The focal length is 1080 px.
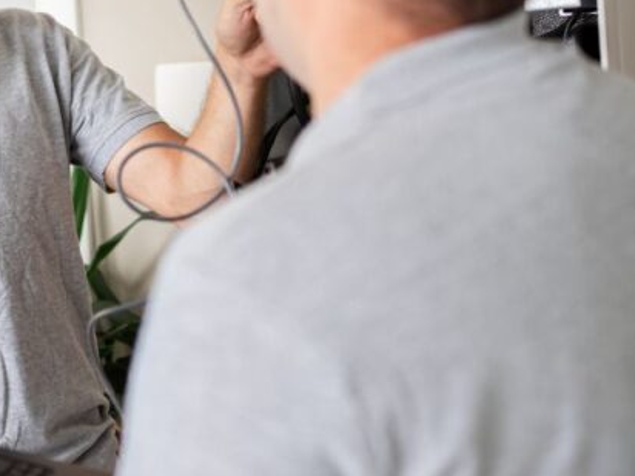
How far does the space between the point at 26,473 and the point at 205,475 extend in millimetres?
361

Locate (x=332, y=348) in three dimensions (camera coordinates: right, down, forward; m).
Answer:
(0.01, 0.05, 0.50)

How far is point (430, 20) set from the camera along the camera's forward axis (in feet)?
2.01

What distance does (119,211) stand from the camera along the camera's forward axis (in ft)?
6.92

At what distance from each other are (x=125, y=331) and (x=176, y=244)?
1.37 m

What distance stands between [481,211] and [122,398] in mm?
1371

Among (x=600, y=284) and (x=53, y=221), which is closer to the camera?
(x=600, y=284)

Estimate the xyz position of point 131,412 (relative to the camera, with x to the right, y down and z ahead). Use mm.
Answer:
(-98, 91, 566)

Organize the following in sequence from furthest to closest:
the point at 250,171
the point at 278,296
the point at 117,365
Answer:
the point at 117,365 > the point at 250,171 > the point at 278,296

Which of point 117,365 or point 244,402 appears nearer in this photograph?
point 244,402

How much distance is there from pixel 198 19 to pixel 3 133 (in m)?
0.73

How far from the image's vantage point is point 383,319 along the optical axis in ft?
1.66

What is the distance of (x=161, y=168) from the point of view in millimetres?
1368

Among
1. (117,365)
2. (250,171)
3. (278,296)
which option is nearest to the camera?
(278,296)

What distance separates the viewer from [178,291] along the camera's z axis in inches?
20.4

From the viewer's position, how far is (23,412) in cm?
124

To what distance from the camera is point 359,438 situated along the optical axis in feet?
1.67

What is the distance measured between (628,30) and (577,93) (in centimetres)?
86

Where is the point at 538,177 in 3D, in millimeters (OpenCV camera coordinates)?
(107, -30, 548)

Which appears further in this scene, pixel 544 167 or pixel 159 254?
pixel 159 254

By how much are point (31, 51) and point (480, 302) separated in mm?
1015

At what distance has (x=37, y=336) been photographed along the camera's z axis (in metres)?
1.29

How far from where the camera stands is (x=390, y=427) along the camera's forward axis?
514 millimetres
